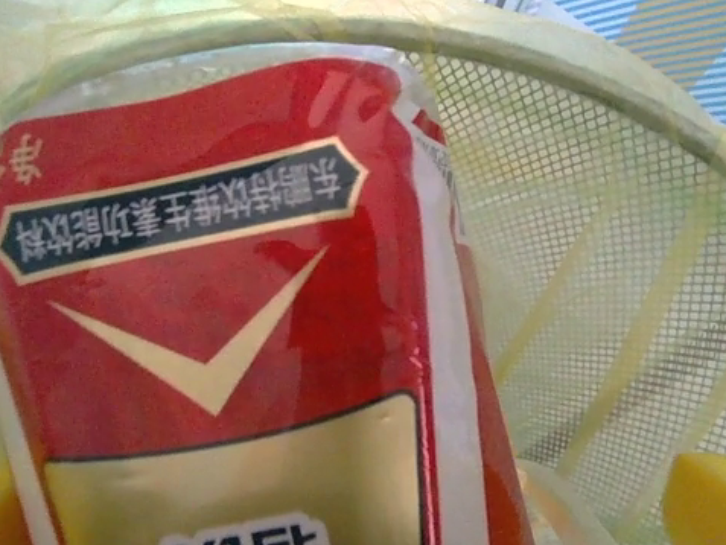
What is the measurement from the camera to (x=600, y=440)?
0.248 m

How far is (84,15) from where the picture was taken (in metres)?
0.139

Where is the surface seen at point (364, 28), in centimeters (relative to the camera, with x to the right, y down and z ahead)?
(0.0, -7.0, 17.0)

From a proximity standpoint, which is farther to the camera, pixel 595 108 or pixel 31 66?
pixel 595 108

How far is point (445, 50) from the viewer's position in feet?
0.584

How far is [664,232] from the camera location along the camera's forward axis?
19.1 cm

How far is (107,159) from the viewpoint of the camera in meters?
0.072

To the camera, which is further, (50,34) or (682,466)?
(50,34)

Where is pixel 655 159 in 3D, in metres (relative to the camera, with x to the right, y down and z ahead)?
(0.090, -0.035, 0.182)

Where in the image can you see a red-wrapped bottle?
(222, 350)

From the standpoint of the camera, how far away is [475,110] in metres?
0.192

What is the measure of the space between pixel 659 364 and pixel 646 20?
46.3 cm

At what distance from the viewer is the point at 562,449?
0.878ft

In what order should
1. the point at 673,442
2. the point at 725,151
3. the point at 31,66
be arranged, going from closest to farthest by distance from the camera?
the point at 31,66 < the point at 725,151 < the point at 673,442

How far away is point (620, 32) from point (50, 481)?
63.8 cm

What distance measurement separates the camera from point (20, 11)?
0.440 feet

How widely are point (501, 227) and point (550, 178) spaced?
27mm

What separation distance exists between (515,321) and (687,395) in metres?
0.067
